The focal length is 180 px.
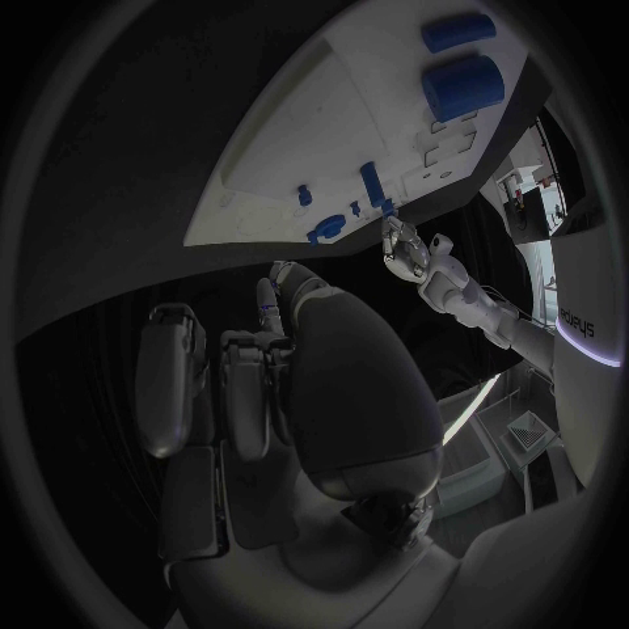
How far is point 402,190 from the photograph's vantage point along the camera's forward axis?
26.4 centimetres

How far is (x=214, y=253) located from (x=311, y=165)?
0.183 metres

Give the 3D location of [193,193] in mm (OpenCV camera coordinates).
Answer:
(-101, -84, 120)

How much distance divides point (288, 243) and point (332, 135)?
24.1cm

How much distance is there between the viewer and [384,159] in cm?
15.0

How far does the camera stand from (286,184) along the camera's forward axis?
14.0cm

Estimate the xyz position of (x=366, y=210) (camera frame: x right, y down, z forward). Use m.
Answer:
(0.111, -0.162, 0.313)

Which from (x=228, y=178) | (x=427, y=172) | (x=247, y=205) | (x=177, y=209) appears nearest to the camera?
(x=228, y=178)

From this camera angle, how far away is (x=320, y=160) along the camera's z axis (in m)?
0.126

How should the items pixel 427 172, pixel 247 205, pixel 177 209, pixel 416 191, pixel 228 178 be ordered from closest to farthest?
pixel 228 178 < pixel 177 209 < pixel 247 205 < pixel 427 172 < pixel 416 191

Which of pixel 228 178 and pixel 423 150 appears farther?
pixel 423 150

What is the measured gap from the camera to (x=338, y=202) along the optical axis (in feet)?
0.802

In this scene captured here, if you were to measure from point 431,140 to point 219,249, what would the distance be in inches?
11.45

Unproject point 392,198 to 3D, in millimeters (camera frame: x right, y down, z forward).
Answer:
(155, -173, 283)

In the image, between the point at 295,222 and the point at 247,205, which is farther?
the point at 295,222

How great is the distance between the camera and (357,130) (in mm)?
104

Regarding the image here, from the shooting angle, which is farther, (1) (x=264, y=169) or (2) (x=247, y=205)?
(2) (x=247, y=205)

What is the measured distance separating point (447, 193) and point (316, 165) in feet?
1.436

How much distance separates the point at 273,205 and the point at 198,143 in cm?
11.0

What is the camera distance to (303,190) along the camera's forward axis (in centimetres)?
15.3

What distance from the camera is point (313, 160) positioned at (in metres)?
0.124

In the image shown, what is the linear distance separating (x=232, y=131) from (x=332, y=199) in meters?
0.165

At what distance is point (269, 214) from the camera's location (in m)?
0.205
